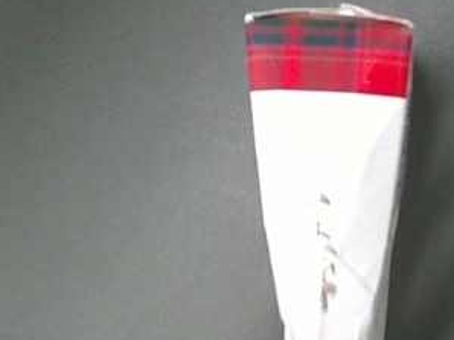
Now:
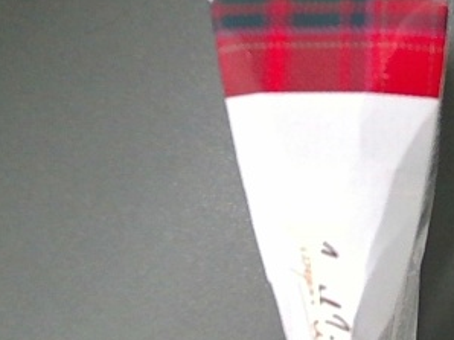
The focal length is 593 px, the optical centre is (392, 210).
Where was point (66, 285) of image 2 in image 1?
[90, 256]
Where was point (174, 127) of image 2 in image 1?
[186, 121]
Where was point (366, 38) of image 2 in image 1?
[355, 55]
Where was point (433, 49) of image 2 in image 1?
[401, 64]
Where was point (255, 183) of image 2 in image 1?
[264, 164]
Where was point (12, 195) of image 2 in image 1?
[44, 179]
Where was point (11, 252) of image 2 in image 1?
[42, 227]
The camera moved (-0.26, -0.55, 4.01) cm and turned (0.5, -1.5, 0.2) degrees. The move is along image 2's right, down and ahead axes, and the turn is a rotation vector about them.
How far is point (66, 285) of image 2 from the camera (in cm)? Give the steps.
Match in image 1: (90, 256)
Lens distortion: small
With the camera's turn undone = (90, 256) rotated by (-0.5, 1.5, -0.2) degrees = (109, 262)
Disparity in x = 109 - 66 = 43 px
Pixels from centre = 109 - 392 = -283 px
Depth = (focal length × move right - pixels from centre × move ahead) / disparity = (593 × (-0.26) - (-283) × 4.01) / 43 = (-154.18 - (-1134.83)) / 43 = 980.65 / 43 = 22.8 cm
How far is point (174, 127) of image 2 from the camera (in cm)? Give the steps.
Match in image 1: (186, 121)
Lens distortion: small
With the camera's turn undone = (186, 121) rotated by (-0.5, 1.5, -0.2) degrees = (203, 128)
Disparity in x = 203 - 174 = 29 px
Pixels from centre = 203 - 392 = -189 px
Depth = (focal length × move right - pixels from centre × move ahead) / disparity = (593 × (-0.26) - (-189) × 4.01) / 29 = (-154.18 - (-757.89)) / 29 = 603.71 / 29 = 20.8 cm
